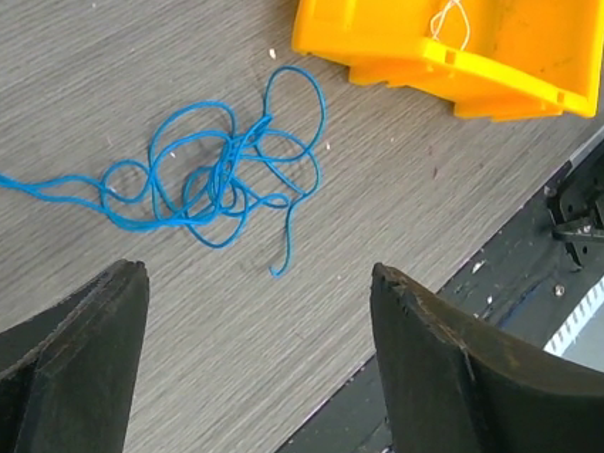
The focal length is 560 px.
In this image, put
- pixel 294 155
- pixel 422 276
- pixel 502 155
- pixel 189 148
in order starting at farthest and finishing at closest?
pixel 502 155
pixel 422 276
pixel 294 155
pixel 189 148

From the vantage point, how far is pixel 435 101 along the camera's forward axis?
37.0 cm

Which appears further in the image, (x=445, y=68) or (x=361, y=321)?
(x=361, y=321)

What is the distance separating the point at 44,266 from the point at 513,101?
0.870 ft

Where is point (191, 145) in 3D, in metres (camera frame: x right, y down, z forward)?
(-0.056, -0.041, 0.279)

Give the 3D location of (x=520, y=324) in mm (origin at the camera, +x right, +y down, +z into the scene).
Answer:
(164, 73, 430)

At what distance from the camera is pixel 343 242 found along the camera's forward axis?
33.6cm

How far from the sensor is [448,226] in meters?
0.38

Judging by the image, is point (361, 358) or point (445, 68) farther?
point (361, 358)

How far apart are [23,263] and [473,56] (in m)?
0.23

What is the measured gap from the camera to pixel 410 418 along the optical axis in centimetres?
11.3

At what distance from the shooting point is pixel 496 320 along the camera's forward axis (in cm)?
41.6

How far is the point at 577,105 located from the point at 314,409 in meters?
0.23

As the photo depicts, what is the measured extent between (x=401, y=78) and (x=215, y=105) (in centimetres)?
9.9

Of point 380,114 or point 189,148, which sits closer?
point 189,148

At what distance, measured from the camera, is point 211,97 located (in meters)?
0.28

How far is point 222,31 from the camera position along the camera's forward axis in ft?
0.93

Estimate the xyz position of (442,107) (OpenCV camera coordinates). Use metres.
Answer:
(0.093, -0.080, 0.374)

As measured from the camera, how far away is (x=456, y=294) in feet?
1.29

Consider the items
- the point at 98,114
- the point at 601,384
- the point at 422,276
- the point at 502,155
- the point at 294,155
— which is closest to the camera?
the point at 601,384

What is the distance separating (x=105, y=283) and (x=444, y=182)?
296 mm

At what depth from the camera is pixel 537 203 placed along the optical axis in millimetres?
437

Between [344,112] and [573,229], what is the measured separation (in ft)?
0.75
